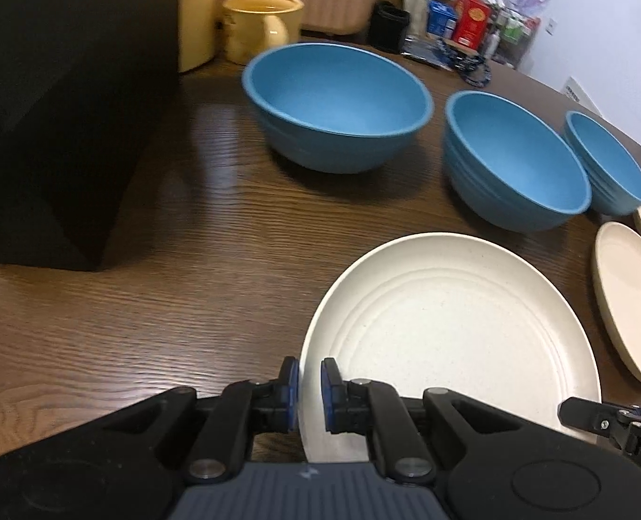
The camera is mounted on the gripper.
How far does the black box @ x=44, y=107 sit from the point at x=302, y=51? Reply in plain English.

Just about 232 mm.

How far does the dark wood-grain table @ x=134, y=295 sit from the white plate @ x=449, y=333? Reply in plain English.

Just about 203 mm.

How far does the point at x=379, y=307 sit from the point at x=434, y=42? Reply in plain English.

Just about 532 mm.

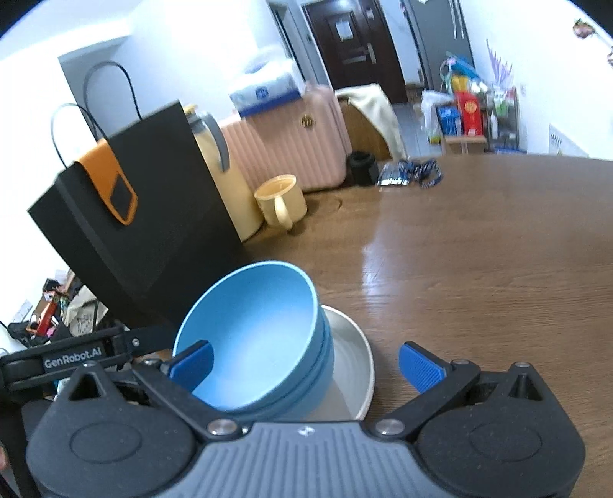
How far does the desk @ x=479, y=268 sit from the white plate @ x=353, y=368? Reply in plain English.

Just about 235 mm.

How far does the point at x=325, y=89 sit from the point at x=130, y=108? Reply in plain English.

Just about 3554 mm.

How far does the point at x=328, y=372 sit from the point at x=489, y=100? Reply in plain English.

Just about 2119 mm.

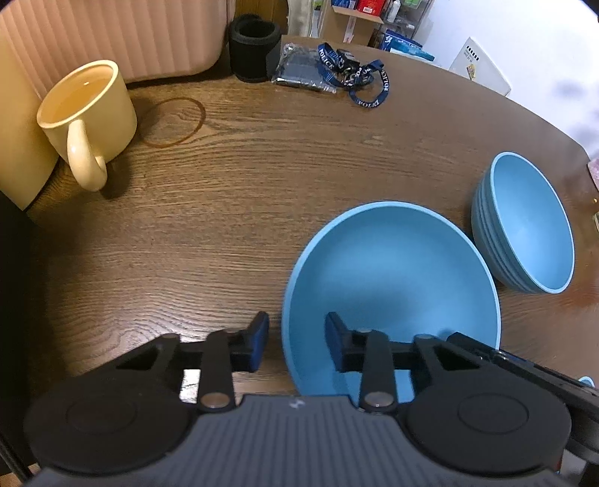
How far does the blue lanyard @ x=352, y=75 sit from the point at x=455, y=312? Reply in plain English.

Just about 293 mm.

How far does the point at x=155, y=141 sit from the brown wooden table @ x=224, y=209? Reply in plain English.

Just about 116 mm.

How far does the point at x=291, y=142 sit from the point at x=498, y=232? Reply in plain English.

Just about 211 mm.

